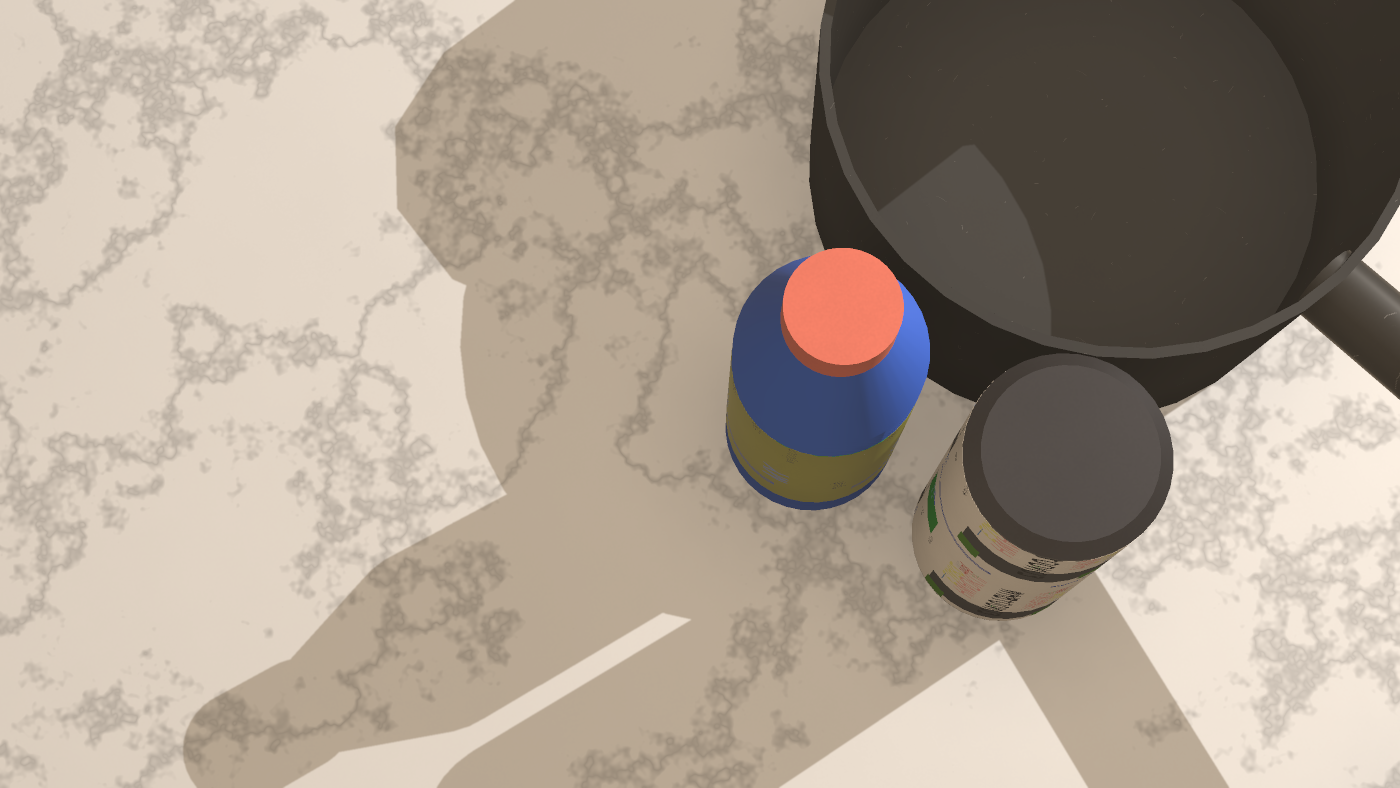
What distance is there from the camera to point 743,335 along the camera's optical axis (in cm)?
58.3

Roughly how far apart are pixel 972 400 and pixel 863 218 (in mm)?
101

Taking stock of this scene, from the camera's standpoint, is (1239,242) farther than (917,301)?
Yes

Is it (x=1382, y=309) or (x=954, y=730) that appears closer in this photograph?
(x=1382, y=309)

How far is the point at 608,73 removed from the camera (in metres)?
0.712

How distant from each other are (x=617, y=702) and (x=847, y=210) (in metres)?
0.165

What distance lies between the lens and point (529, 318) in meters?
0.694

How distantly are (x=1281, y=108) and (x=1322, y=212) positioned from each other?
0.040 meters

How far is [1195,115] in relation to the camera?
2.316 ft

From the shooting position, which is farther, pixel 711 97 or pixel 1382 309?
pixel 711 97

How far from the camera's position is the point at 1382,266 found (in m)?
0.700

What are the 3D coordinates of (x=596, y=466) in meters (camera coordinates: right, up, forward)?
(-0.032, -0.022, 0.683)

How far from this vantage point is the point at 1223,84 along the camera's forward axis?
0.708 metres

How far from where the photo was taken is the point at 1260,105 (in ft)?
2.319

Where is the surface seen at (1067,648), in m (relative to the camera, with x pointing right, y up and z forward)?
(0.112, -0.078, 0.672)

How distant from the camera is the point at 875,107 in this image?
2.315ft

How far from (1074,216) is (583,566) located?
190 millimetres
